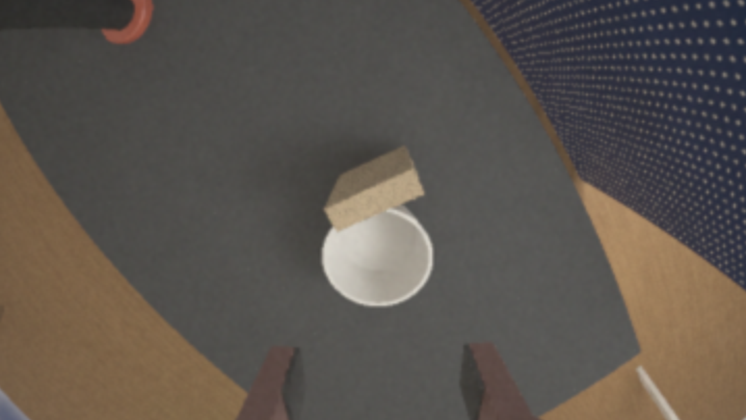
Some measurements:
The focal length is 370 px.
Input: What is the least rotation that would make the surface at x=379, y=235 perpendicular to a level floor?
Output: 90°.
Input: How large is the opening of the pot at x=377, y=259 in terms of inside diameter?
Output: 12.8 centimeters.
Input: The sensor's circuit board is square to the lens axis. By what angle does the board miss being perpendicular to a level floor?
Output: 71°.
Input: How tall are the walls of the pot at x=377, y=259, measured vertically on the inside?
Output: 6.9 centimeters.
